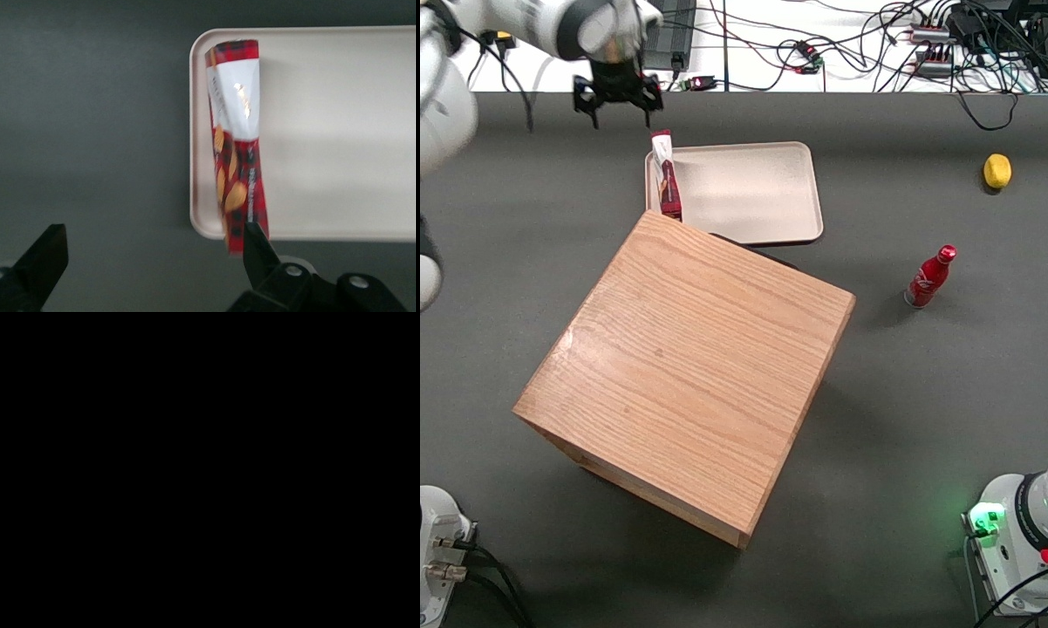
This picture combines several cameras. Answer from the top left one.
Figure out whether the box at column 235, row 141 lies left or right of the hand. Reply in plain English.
Right, judging by the image.
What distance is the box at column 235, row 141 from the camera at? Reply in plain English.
It's 27.8 cm away.
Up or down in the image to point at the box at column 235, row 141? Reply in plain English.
The gripper should go up.
